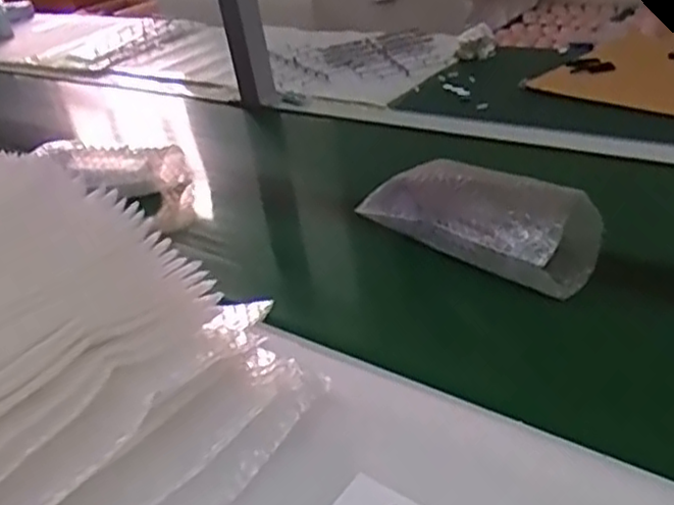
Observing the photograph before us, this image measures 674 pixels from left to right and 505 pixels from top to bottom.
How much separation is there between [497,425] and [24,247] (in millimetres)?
356

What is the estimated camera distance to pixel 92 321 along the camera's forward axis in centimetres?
48.9

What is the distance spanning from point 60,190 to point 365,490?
344 millimetres

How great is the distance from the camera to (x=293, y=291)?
1.07 meters

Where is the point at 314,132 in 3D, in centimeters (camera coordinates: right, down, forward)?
(-3.3, -17.7, 108.4)

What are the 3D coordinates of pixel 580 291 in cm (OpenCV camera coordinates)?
(19.4, 3.1, 58.7)

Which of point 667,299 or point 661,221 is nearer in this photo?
point 667,299

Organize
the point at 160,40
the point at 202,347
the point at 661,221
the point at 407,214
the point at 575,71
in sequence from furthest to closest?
1. the point at 160,40
2. the point at 575,71
3. the point at 661,221
4. the point at 407,214
5. the point at 202,347

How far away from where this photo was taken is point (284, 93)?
109.3 cm

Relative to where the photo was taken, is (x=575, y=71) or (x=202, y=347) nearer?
(x=202, y=347)

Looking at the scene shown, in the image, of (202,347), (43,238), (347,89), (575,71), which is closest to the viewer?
(202,347)

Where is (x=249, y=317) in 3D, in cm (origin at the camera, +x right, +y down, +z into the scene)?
(-6.8, 5.0, 57.0)

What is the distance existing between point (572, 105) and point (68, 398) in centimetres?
75.0

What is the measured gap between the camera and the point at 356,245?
100.5 centimetres

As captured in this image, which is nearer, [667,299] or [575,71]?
[667,299]

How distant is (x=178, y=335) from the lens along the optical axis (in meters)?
0.50

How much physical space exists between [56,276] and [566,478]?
0.36 metres

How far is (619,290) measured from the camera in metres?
0.57

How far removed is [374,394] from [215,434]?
0.364 feet

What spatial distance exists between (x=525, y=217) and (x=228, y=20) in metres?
0.62

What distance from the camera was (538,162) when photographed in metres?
0.86

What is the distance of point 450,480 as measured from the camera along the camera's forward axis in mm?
456

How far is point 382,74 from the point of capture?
108.7 cm
